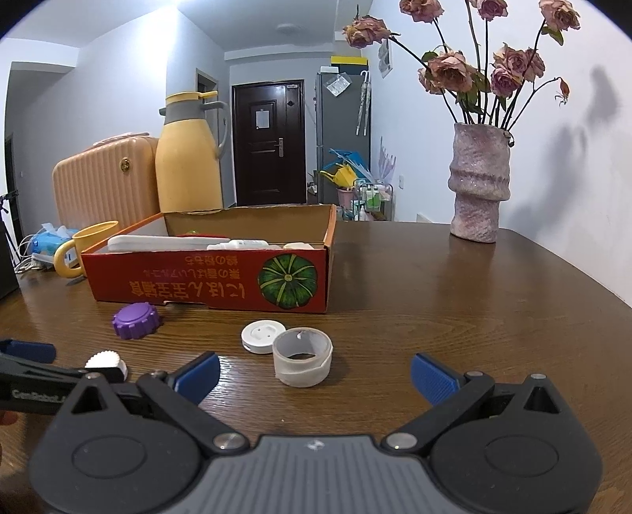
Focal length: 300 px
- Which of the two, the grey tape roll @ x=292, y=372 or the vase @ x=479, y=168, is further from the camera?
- the vase
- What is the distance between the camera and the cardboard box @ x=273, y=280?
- 28.5 centimetres
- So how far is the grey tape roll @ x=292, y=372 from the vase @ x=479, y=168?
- 50.3 centimetres
